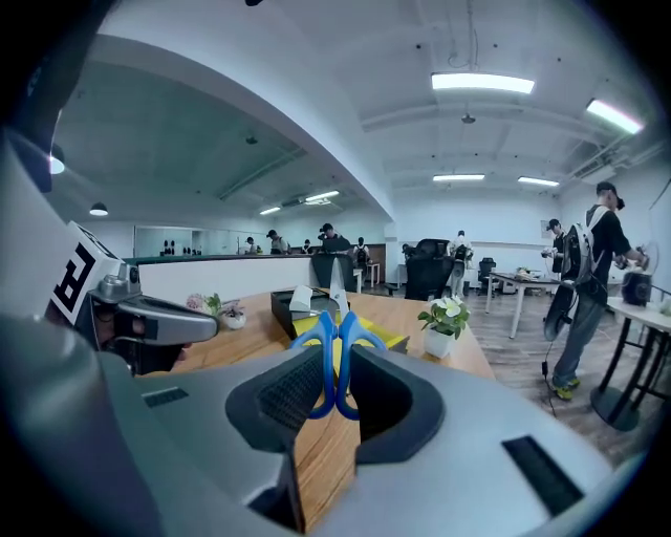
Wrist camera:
How far is point (482, 240) beyond point (399, 140) as seen from the camera?
(A) 1.50 m (B) 0.16 m (C) 0.71 m (D) 0.34 m
Answer: C
Could you work out the distance between point (399, 140) and point (202, 363)?
(A) 4.09 m (B) 8.60 m
Answer: A
Tell me how far it is between point (246, 195) and point (482, 240).
(A) 13.77 m (B) 4.47 m (C) 2.55 m (D) 7.84 m
Answer: D
What's nearer the camera in this picture, point (246, 195) or point (373, 205)?
(A) point (246, 195) (B) point (373, 205)
Answer: B
